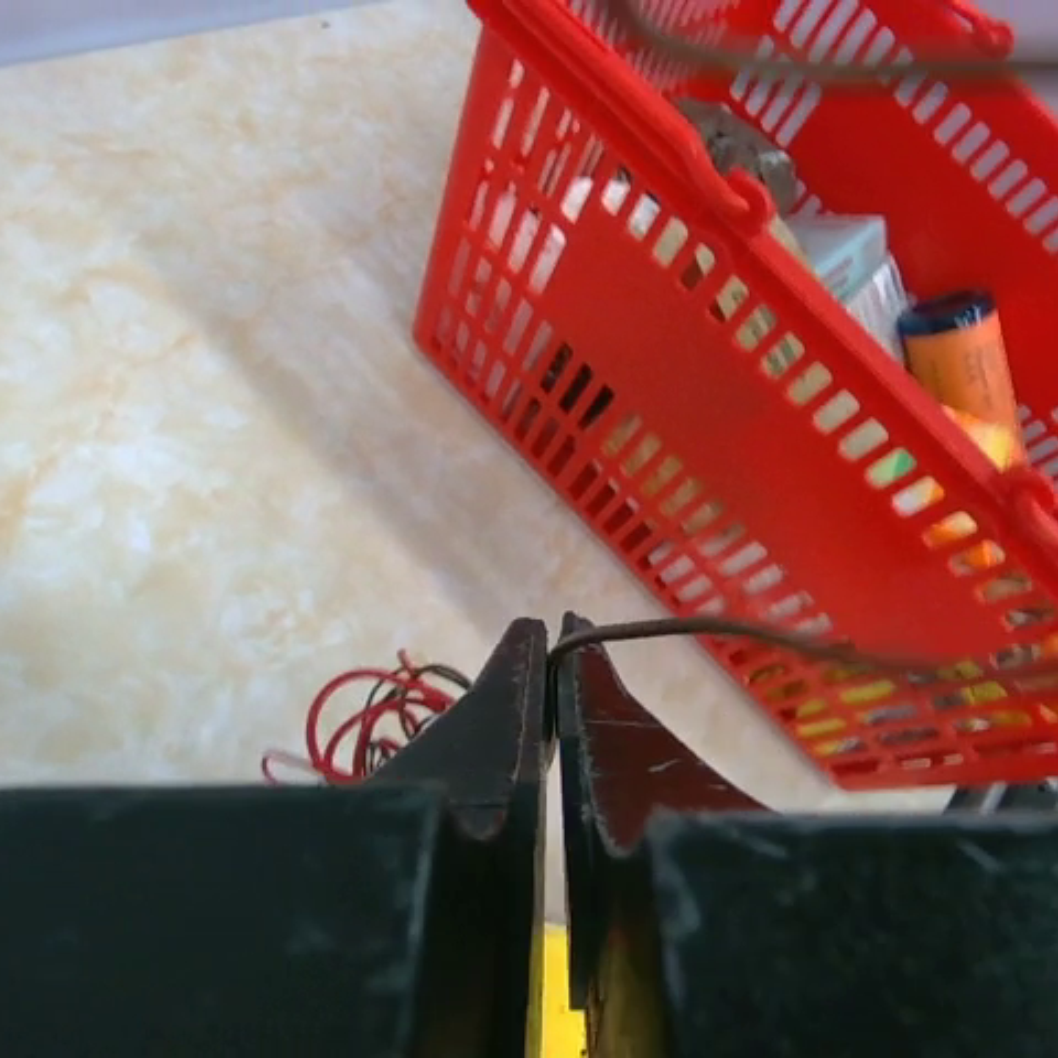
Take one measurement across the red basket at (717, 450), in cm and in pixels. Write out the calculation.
Actual size ≈ 42.6 cm
Edge pixels: (828, 91), (828, 772)
Apparent size = 772 − 91 = 681 px
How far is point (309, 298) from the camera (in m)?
0.511
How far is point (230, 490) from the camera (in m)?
0.438
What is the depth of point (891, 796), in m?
0.523
